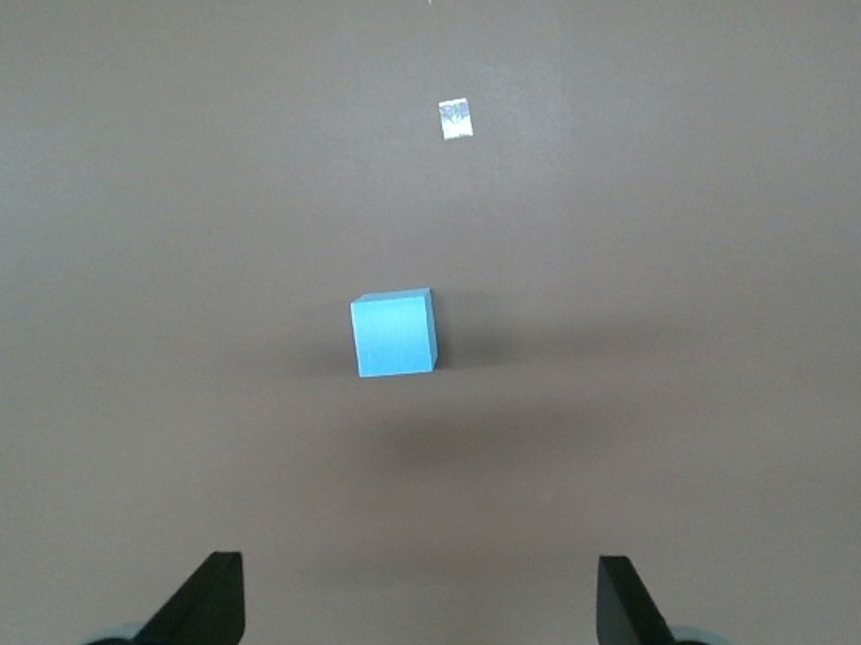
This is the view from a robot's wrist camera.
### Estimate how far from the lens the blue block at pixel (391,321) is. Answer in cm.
Approximately 48.7 centimetres.

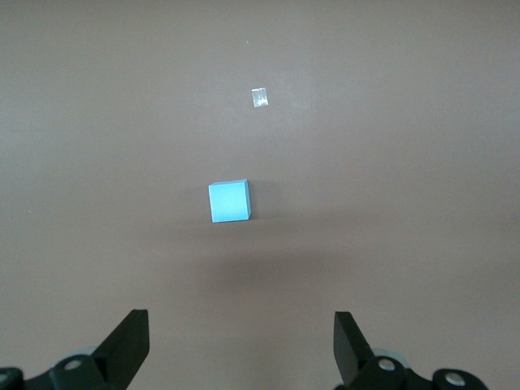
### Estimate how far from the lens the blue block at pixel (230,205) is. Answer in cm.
Approximately 52.4 centimetres.

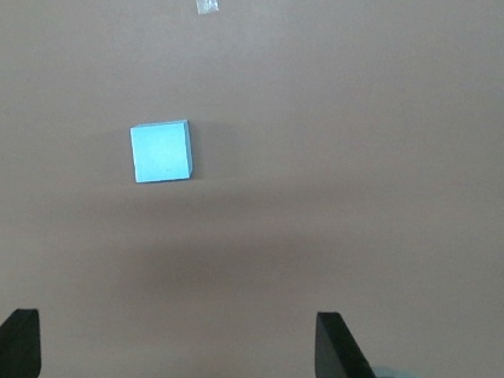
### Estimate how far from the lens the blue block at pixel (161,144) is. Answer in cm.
Approximately 52.5 centimetres.

